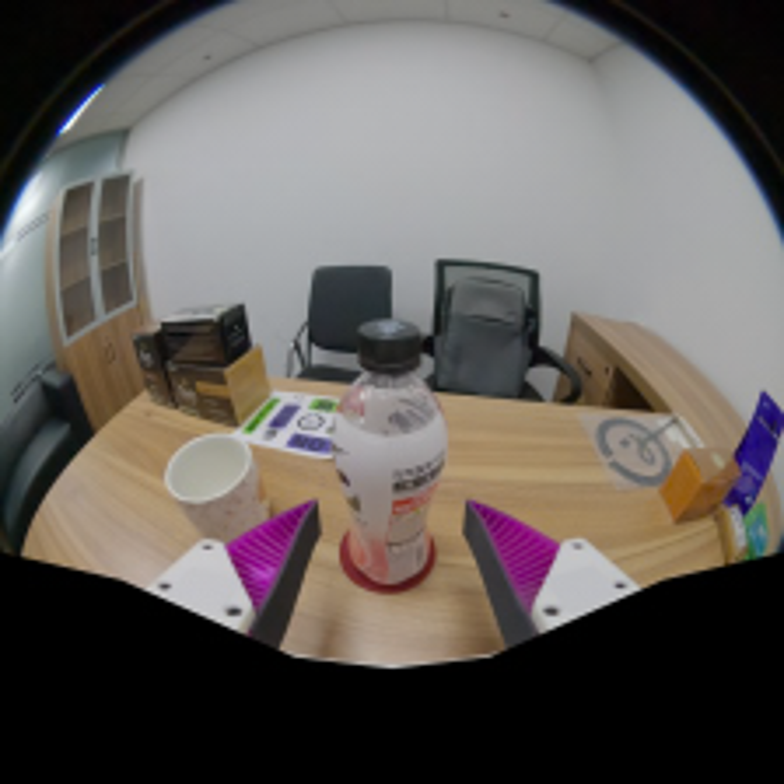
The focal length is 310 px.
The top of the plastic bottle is 21.5cm above the table.
